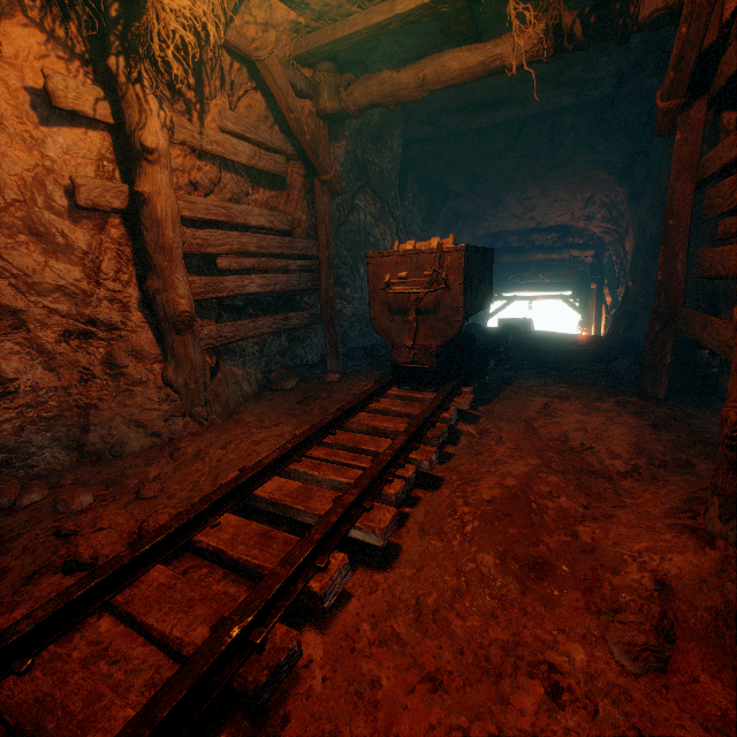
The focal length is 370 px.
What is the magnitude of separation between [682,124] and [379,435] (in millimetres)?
3970

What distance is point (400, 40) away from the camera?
4.95m

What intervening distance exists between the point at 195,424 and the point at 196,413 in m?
0.10

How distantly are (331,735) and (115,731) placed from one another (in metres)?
0.65

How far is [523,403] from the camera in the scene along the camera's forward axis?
4.02m

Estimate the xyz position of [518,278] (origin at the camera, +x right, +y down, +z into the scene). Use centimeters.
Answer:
(661, -397, 1620)

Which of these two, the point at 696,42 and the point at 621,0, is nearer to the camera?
the point at 696,42

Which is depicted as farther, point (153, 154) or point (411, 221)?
point (411, 221)

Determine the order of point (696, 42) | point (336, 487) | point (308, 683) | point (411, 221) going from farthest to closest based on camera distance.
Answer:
point (411, 221), point (696, 42), point (336, 487), point (308, 683)

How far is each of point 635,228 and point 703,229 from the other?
3479 mm

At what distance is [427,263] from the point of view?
3.50 metres

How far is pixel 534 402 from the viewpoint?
3.96 m

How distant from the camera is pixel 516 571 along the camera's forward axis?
1832mm

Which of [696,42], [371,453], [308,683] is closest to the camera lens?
[308,683]

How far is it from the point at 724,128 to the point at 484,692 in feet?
16.0

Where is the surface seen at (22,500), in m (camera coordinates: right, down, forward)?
(-2.49, 0.95, 2.65)

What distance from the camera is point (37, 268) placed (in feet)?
9.67

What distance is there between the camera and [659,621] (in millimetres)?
1438

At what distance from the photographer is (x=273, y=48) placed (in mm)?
3992

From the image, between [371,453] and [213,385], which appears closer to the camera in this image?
[371,453]

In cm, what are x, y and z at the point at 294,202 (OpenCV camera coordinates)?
(-109, -245, 543)

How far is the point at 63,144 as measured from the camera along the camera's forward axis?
9.65ft

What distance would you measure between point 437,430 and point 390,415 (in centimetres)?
64
